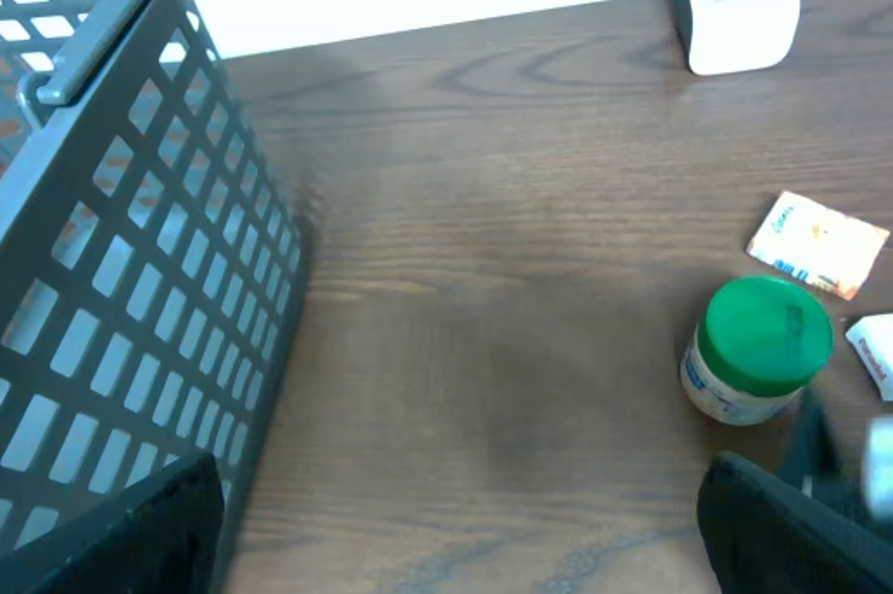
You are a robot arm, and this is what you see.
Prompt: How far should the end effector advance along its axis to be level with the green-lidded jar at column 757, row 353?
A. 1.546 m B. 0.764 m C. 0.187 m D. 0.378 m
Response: C

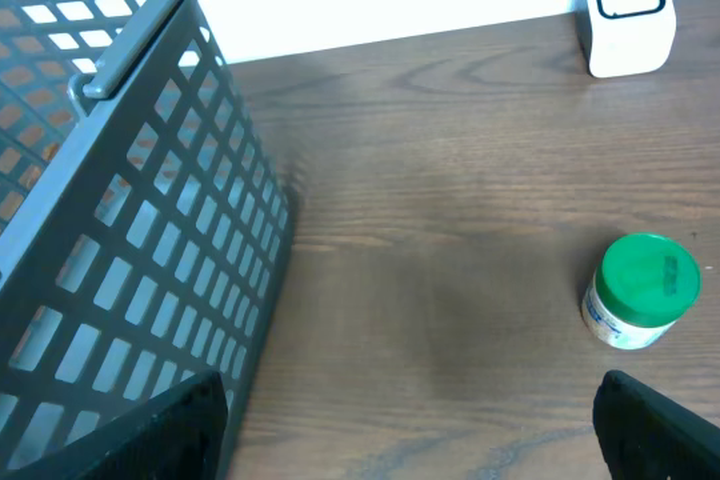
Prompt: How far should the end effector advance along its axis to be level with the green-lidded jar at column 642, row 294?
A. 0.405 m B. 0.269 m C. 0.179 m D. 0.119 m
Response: C

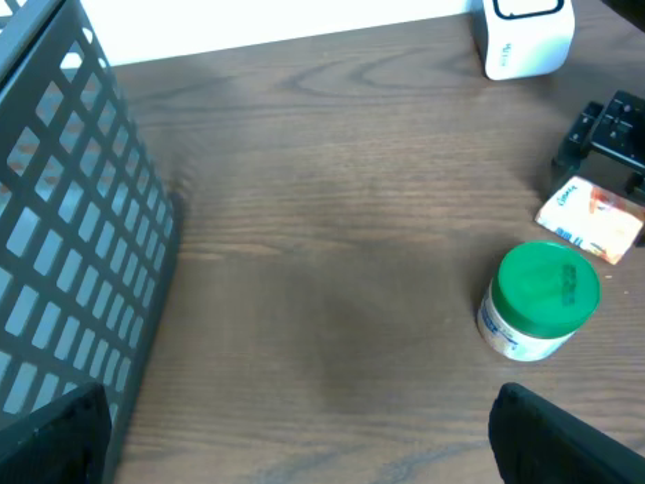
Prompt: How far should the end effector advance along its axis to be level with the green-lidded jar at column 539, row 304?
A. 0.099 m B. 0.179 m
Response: B

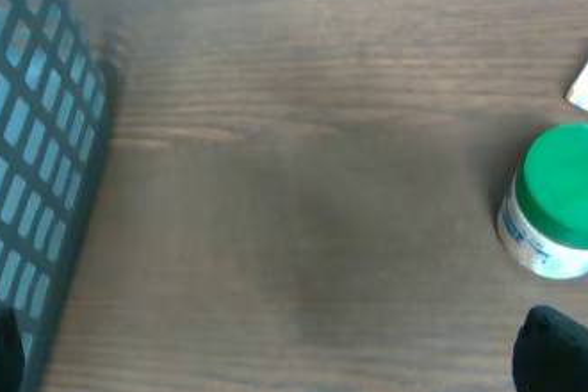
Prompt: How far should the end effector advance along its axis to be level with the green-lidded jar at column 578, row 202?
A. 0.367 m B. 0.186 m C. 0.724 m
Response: B

